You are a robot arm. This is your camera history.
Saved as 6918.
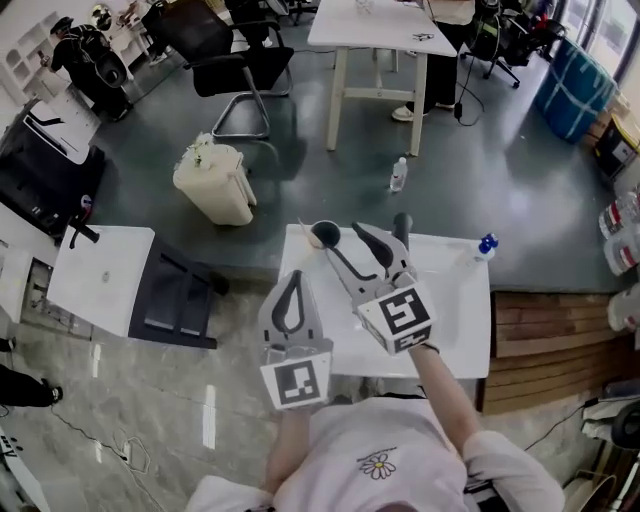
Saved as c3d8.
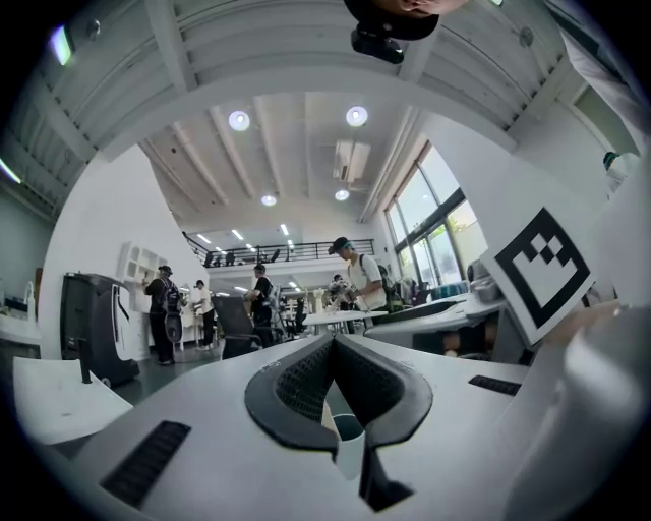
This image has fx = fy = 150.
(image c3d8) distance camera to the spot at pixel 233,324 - 3.8 feet
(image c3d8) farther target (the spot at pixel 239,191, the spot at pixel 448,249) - The spot at pixel 239,191
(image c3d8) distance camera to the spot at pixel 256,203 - 20.2 feet
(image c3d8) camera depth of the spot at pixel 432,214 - 10.7 feet
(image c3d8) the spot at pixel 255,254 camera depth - 20.5 feet
